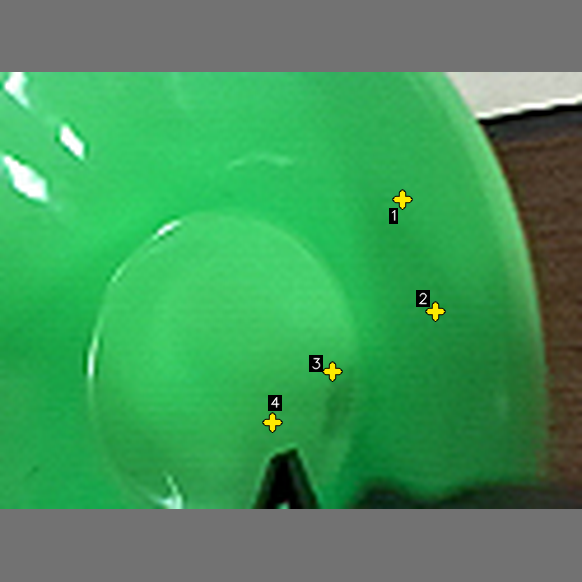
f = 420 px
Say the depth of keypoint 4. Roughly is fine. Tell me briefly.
17cm or so.

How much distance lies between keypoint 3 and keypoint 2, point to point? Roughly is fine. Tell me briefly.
Just about 5cm.

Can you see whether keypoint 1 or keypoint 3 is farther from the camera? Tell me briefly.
Probably keypoint 3.

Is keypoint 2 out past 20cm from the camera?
Nope

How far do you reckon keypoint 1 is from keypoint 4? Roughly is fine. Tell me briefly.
roughly 10cm

